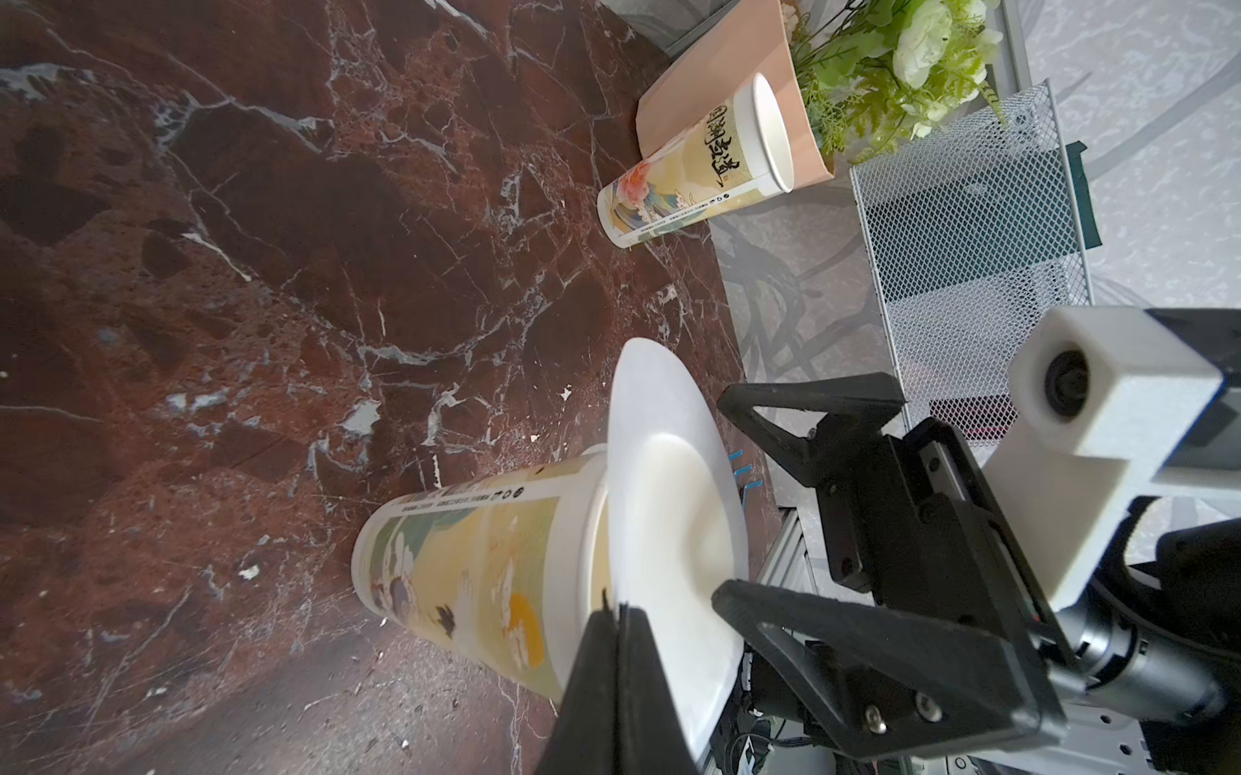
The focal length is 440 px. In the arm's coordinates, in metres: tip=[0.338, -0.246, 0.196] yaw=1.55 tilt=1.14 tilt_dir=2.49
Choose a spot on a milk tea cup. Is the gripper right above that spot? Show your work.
Milk tea cup: at (470, 570)
Where the gripper would land: (547, 623)
Offset right in the image ≈ 0.008 m (measured parallel to the ground, though from here the point appears left of the landing spot)
Offset up in the image ≈ 0.010 m
Image right, in the arm's axes = (cos(yaw), sin(yaw)) = (cos(1.55), sin(1.55)) = (0.021, 1.000)
Image up, in the arm's axes = (-sin(yaw), cos(yaw)) = (-1.000, 0.021)
Move = offset right · image right + offset up · image up = 0.008 · (0.021, 1.000) + 0.010 · (-1.000, 0.021) = (-0.010, 0.008) m
Goal = tip + move = (0.338, -0.246) + (-0.010, 0.008) = (0.328, -0.238) m
Distance to move = √((-0.010)² + 0.008²) = 0.013 m
Lined up (within 0.02 m)? 0.013 < 0.02, so yes
